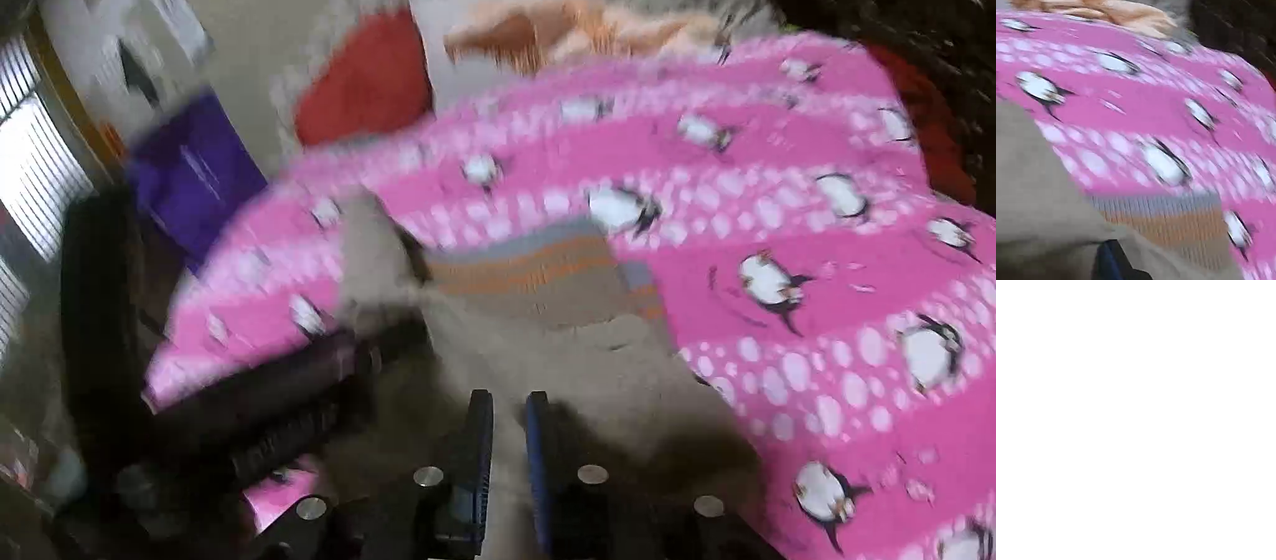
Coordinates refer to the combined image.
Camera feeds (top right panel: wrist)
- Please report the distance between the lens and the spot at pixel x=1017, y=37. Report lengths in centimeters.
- approximately 30.2 cm
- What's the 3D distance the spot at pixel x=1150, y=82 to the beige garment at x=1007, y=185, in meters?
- approximately 0.244 m
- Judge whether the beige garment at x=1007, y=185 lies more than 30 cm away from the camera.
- no
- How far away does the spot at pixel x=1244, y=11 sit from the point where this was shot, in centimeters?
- approximately 85.6 cm
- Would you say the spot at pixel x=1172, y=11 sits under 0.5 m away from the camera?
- no
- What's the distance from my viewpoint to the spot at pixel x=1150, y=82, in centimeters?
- approximately 33.3 cm
